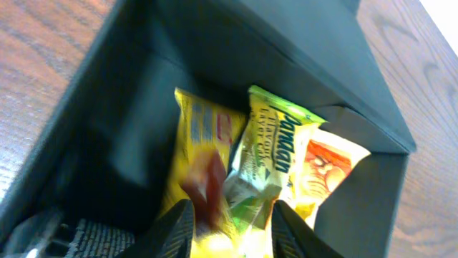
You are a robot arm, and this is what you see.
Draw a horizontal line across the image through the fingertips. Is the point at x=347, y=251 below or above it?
below
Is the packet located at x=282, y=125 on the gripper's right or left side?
right
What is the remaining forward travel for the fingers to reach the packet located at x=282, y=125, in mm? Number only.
61
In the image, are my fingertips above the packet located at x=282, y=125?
no
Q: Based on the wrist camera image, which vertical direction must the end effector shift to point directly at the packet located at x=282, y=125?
up
